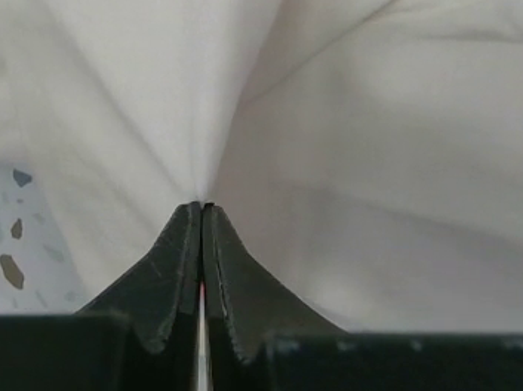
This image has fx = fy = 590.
Report the distance the off-white cloth at (362, 17) lies ahead of the fingertips along the gripper's heading. A rough figure will do. -> roughly 6 centimetres
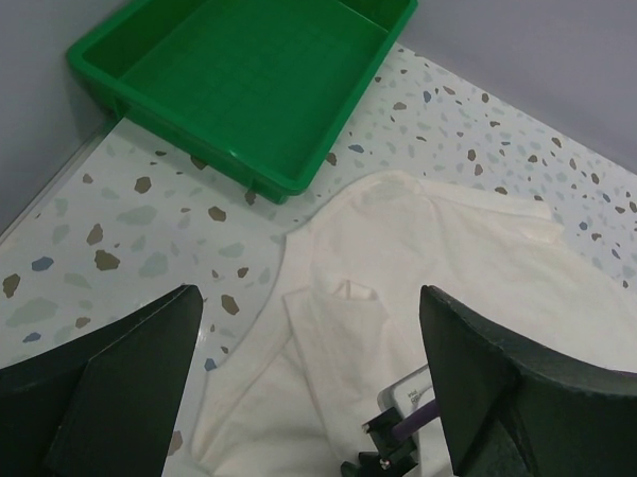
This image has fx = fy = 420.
Report the distance the white cloth at (288, 402) lies ahead of the fingertips along the gripper's heading. A rough figure will do. -> roughly 4 centimetres
